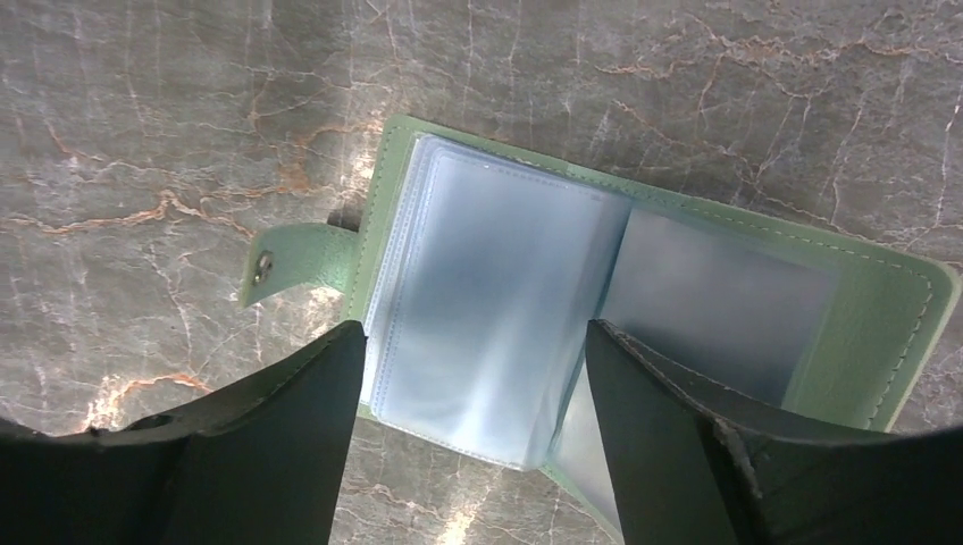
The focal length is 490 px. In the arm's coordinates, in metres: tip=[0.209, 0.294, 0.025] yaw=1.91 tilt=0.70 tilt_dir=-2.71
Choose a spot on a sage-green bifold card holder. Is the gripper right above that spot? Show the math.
Sage-green bifold card holder: pixel (512, 244)
Where the gripper would land: (475, 330)
Error right in the image ≈ 0.012 m
Error up in the image ≈ 0.027 m
Image right, in the arm's axes = (cos(yaw), sin(yaw)) = (cos(1.91), sin(1.91)) = (-0.333, 0.943)
Image up, in the arm's axes = (-sin(yaw), cos(yaw)) = (-0.943, -0.333)
Move = error right × image right + error up × image up = 0.012 × (-0.333, 0.943) + 0.027 × (-0.943, -0.333) = (-0.029, 0.002) m
Goal = tip + move = (0.209, 0.294) + (-0.029, 0.002) = (0.180, 0.296) m
Distance to move = √((-0.029)² + 0.002²) = 0.029 m
Lined up (within 0.02 m)? 0.029 ≥ 0.02, so no
